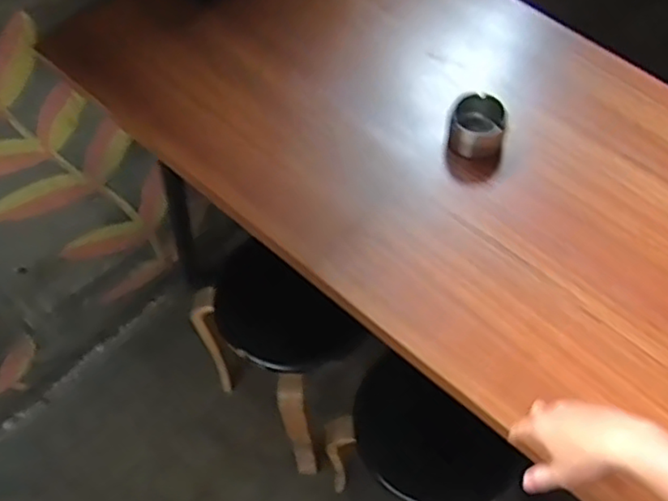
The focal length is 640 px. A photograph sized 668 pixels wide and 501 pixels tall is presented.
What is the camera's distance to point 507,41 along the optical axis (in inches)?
39.78

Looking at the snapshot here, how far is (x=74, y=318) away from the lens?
59.16 inches

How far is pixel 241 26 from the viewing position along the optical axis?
3.479 ft

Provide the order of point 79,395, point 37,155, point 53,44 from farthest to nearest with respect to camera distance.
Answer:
point 79,395 > point 37,155 > point 53,44

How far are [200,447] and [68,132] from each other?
72.1cm

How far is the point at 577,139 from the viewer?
91.0 cm

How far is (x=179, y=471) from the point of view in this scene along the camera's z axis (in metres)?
1.45

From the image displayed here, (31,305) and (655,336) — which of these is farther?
(31,305)

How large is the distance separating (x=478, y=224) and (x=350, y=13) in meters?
0.46

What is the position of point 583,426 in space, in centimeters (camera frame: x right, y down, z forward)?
(22.5, 15.9, 54.0)

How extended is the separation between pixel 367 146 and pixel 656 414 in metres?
0.52

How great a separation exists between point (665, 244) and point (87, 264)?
114.9cm

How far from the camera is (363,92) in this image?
0.97 metres

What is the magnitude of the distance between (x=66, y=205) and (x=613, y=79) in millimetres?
1013

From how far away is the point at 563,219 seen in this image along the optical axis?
2.737 ft

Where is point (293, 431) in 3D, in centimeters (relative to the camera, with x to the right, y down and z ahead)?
(-7.1, 33.9, 118.8)

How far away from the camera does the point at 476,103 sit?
0.91 meters

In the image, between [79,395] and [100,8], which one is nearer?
[100,8]

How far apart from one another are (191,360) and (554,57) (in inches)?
40.95

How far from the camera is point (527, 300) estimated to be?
2.534ft

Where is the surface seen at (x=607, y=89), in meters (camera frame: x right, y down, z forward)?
(0.417, -0.244, 0.932)

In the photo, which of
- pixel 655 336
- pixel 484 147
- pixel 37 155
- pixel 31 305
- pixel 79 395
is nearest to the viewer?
pixel 655 336

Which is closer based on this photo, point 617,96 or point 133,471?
point 617,96
